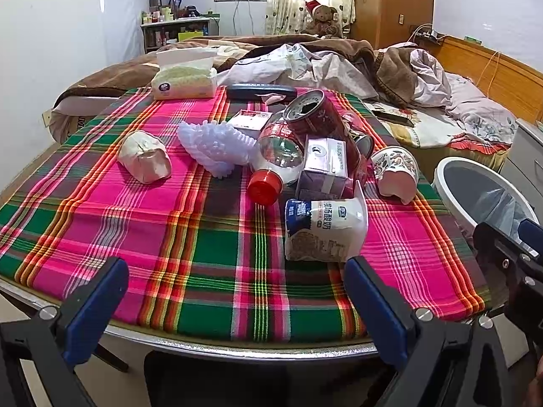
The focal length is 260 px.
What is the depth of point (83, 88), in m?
0.688
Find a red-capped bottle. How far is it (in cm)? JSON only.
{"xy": [275, 163], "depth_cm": 24.2}
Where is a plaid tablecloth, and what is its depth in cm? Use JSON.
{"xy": [155, 247], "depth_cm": 21.2}
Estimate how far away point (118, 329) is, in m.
0.152
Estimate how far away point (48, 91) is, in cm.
117.6
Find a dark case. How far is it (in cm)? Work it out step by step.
Location: (262, 92)
Opposite edges: (226, 92), (297, 93)
Size in the image = √((297 - 226)² + (93 - 92)²) = 71 px
Actual size ≈ 14.4 cm
Depth = focal length × actual size / size in the image = 260 × 14.4 / 71 = 52.7 cm
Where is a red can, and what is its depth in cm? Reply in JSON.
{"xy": [317, 117], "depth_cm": 21.4}
